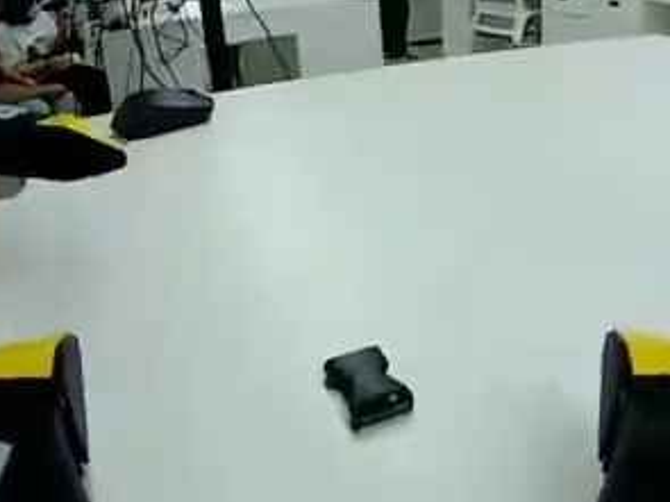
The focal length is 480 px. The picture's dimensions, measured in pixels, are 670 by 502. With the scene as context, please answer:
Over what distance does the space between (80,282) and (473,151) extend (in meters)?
0.266

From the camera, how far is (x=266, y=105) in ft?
1.490

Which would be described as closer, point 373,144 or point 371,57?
point 373,144

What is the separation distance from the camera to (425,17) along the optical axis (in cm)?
400.9

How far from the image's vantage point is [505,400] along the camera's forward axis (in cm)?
14.9

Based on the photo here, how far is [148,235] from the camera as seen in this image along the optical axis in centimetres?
26.1

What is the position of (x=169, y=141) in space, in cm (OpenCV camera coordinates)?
(-14.3, -8.9, 38.5)

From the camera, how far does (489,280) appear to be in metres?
0.205

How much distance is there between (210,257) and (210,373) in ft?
0.264

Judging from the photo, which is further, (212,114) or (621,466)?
(212,114)

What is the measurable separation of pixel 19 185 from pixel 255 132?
21.5cm

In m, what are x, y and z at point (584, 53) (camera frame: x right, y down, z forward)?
(0.365, -0.267, 0.578)

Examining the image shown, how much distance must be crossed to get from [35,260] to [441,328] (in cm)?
22.1

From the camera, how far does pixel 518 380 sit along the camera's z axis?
0.511 feet

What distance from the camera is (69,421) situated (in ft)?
0.284

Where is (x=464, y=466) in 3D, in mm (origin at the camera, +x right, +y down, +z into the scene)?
(38, 67, 131)

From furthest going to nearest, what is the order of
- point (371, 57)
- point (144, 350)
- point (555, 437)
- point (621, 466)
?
point (371, 57), point (144, 350), point (555, 437), point (621, 466)

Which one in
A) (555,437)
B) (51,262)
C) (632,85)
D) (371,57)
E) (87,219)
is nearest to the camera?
(555,437)

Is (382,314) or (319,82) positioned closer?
(382,314)

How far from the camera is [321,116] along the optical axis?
411 mm

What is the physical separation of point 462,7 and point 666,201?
3.655 metres

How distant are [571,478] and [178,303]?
0.172m

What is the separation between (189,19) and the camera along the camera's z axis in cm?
158.3
